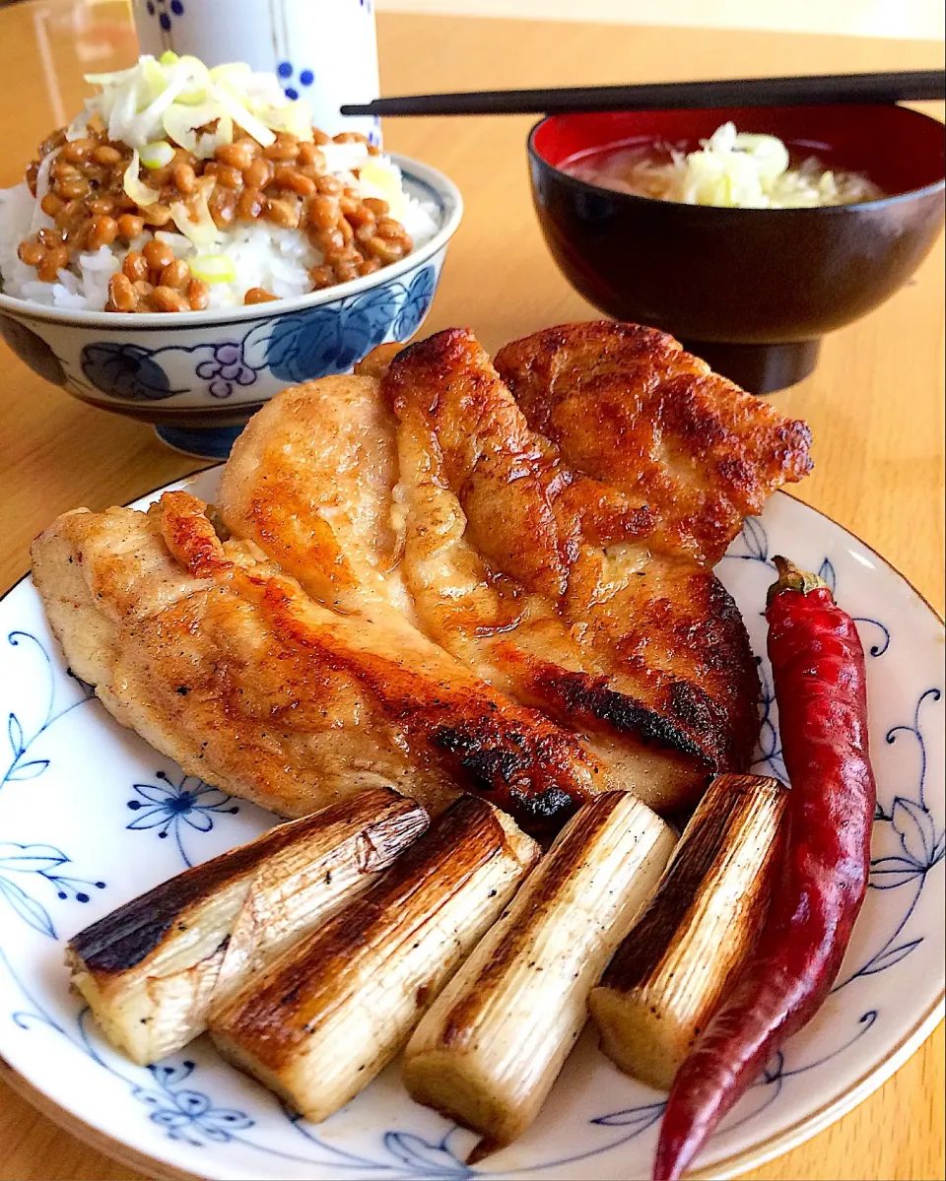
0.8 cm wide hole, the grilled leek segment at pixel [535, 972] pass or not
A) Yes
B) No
B
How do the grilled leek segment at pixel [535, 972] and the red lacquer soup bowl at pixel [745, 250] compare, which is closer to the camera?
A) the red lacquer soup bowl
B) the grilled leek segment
B
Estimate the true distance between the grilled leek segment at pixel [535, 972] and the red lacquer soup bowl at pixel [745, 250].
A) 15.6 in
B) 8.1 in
B
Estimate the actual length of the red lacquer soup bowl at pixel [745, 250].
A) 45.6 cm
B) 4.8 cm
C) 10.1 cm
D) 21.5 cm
C
